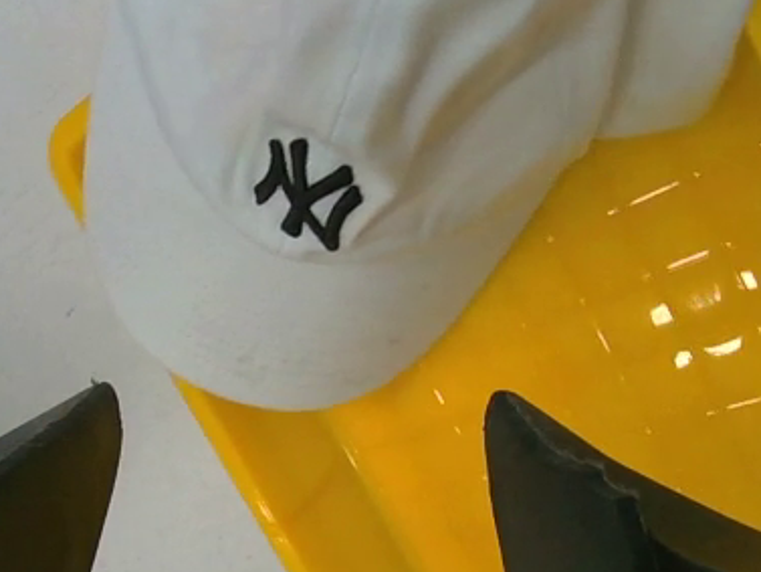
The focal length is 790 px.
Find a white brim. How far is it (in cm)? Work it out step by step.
Pixel: (263, 328)
Edge pixels: (85, 169), (438, 334)
Size in the image = sqrt((438 - 85)^2 + (334 - 169)^2) = 390 px
Actual size: about 15.0 cm
Depth = focal length * actual size / size in the image = 790 * 15.0 / 390 = 30.4 cm
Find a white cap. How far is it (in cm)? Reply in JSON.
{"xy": [380, 23], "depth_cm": 17.4}
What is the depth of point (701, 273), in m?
0.277
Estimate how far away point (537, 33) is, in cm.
18.4
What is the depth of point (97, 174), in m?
0.296
